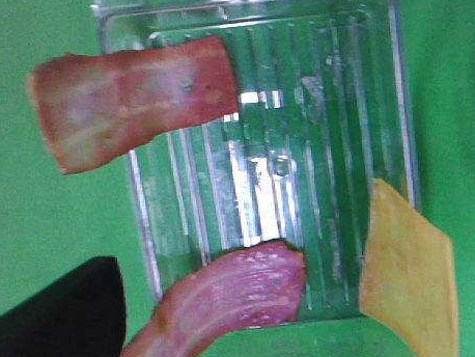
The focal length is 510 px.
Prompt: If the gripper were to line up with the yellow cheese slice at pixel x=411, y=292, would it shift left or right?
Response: Right.

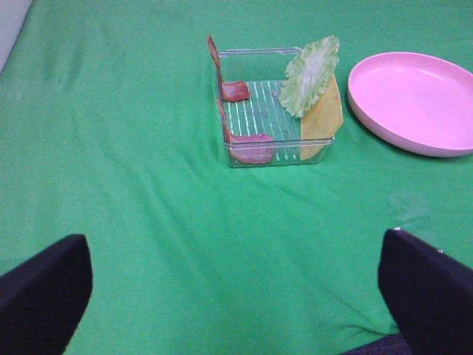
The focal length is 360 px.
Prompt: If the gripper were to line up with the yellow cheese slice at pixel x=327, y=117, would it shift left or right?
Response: Right.

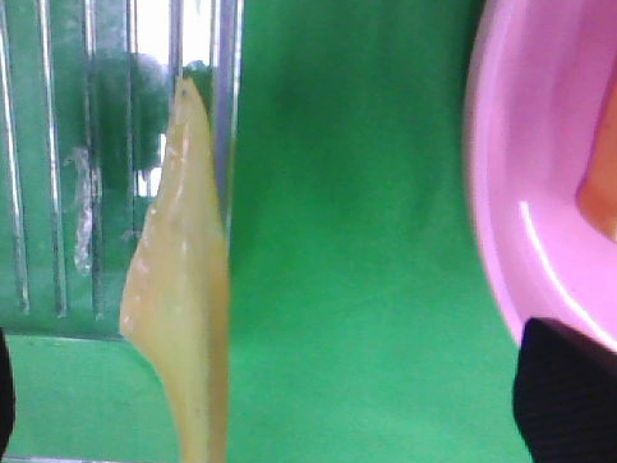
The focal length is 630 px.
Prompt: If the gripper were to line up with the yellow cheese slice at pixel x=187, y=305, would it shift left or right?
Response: Left.

